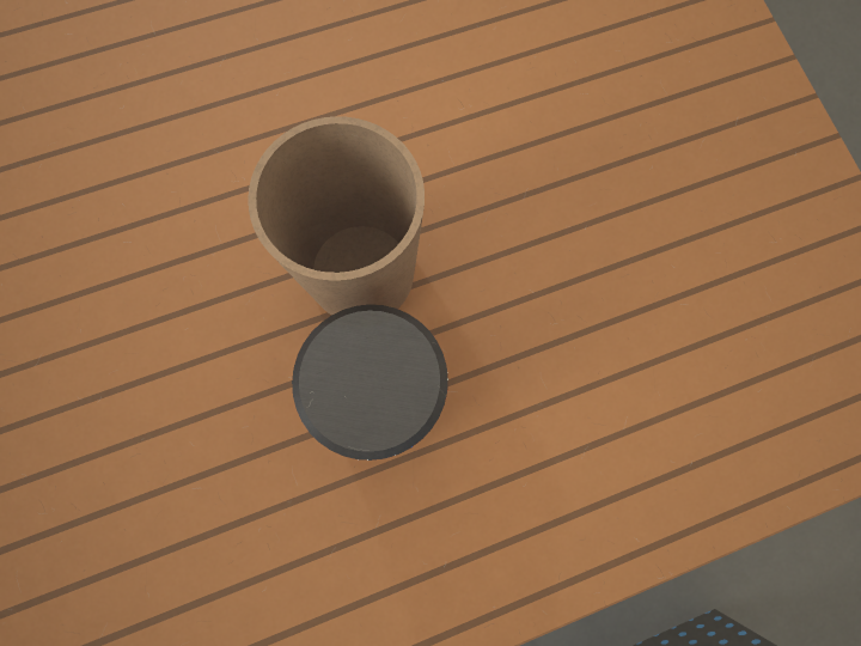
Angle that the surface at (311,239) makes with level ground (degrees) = 88 degrees
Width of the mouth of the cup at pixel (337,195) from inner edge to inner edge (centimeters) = 7.5 centimetres
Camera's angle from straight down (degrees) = 12 degrees
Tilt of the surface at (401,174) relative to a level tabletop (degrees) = 88 degrees
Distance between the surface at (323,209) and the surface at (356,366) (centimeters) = 13.0 centimetres
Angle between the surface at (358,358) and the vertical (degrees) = 90 degrees
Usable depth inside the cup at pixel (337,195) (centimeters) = 12.1 centimetres
